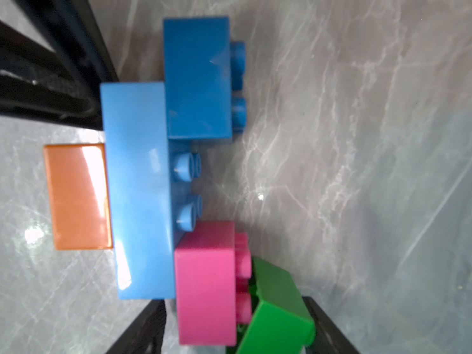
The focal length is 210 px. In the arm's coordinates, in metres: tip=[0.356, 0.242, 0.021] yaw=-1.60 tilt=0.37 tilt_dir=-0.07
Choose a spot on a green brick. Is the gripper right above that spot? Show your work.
Green brick: pixel (280, 330)
Where the gripper would land: (233, 308)
Error right in the image ≈ 0.015 m
Error up in the image ≈ 0.008 m, ignoring height (the point only appears below the landing spot because of the viewpoint)
Image right, in the arm's axes = (cos(yaw), sin(yaw)) = (cos(-1.60), sin(-1.60)) = (-0.029, -1.000)
Image up, in the arm's axes = (-sin(yaw), cos(yaw)) = (1.000, -0.029)
Move = error right × image right + error up × image up = 0.015 × (-0.029, -1.000) + 0.008 × (1.000, -0.029) = (0.008, -0.015) m
Target = tip + move = (0.356, 0.242) + (0.008, -0.015) = (0.364, 0.227) m
Distance to move = √(0.008² + (-0.015)²) = 0.017 m
Lined up (within 0.02 m)? 0.017 < 0.02, so yes
